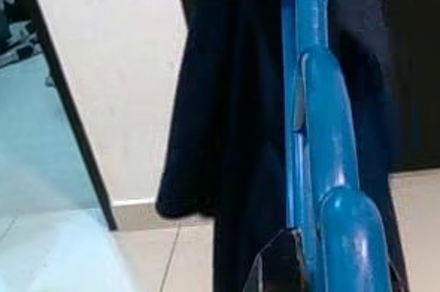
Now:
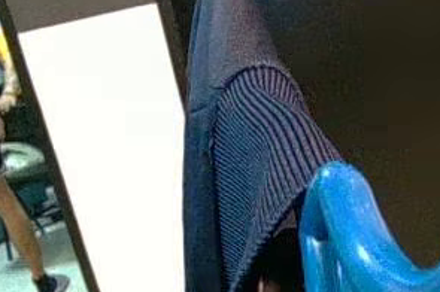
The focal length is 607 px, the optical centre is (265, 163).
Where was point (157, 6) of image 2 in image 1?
out of view
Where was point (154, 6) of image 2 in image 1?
out of view
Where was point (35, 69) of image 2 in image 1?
out of view
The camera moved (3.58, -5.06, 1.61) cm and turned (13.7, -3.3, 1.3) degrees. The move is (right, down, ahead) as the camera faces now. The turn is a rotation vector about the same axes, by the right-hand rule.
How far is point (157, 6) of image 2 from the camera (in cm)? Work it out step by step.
Same point in image 1: out of view, so can't triangulate
Depth by eye ≈ 112.0 cm
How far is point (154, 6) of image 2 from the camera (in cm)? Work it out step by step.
Same point in image 1: out of view, so can't triangulate
Depth by eye ≈ 112.2 cm
